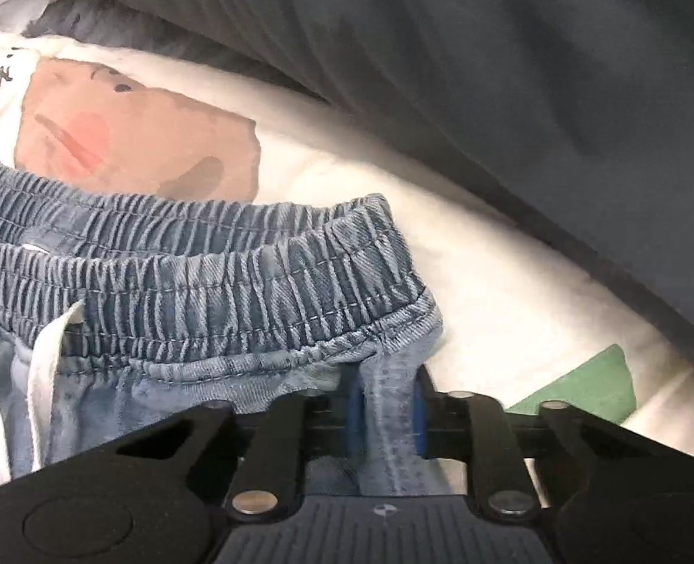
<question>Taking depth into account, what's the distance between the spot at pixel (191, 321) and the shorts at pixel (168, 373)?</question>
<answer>0.8 inches</answer>
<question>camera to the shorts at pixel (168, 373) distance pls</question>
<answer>5.3 inches</answer>
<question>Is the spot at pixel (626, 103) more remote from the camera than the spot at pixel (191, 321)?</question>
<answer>no</answer>
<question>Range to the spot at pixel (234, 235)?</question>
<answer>5.9 inches</answer>
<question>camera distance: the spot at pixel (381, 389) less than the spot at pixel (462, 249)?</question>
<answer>yes</answer>
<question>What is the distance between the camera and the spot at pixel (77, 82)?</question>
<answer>8.2 inches</answer>
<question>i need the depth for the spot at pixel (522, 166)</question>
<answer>5.1 inches</answer>
